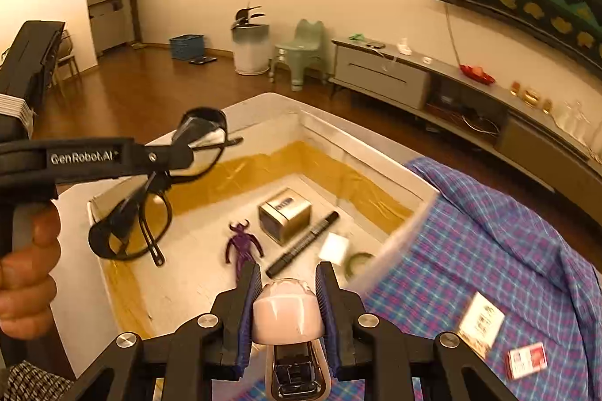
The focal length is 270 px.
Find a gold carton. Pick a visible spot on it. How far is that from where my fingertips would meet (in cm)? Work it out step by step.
Where the fingertips would meet: at (289, 273), depth ≈ 12.9 cm
Gold carton: at (284, 215), depth ≈ 32.3 cm
Forward = object depth − fingertip depth = 32.3 − 12.9 = 19.4 cm
Right of the fingertips ≈ -0.4 cm
Down from the fingertips ≈ -1.6 cm
Straight-line distance = √(forward² + right² + down²) = √(19.4² + (-0.4)² + (-1.6)²) = 19.5 cm
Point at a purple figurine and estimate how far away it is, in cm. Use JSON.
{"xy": [242, 244], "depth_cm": 33.0}
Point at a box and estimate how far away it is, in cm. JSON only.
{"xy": [331, 129], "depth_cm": 33.6}
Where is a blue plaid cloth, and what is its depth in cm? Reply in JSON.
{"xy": [485, 234], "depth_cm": 35.3}
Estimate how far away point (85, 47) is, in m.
2.643
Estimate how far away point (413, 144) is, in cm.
141.9
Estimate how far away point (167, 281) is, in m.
0.301
